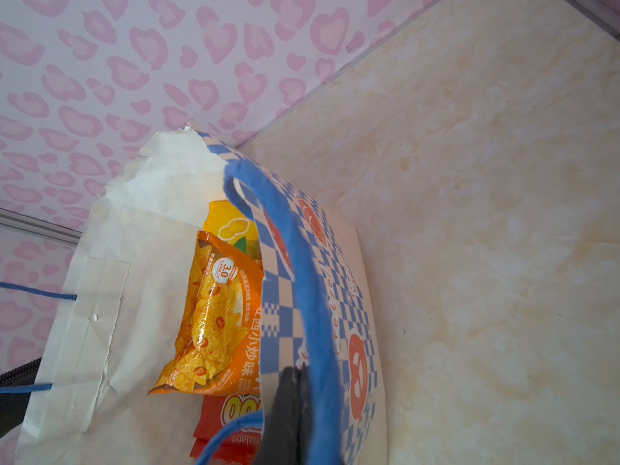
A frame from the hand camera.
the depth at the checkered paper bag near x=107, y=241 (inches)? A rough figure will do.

Close to 10 inches.

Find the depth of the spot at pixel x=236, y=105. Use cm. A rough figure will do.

56 centimetres.

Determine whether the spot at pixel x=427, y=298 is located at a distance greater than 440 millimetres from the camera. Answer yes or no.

no

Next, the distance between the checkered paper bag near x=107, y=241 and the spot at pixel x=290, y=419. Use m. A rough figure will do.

roughly 0.28 metres

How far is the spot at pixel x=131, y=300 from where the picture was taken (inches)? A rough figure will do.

Depth: 11 inches.

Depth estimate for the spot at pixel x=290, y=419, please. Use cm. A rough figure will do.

Its depth is about 7 centimetres.

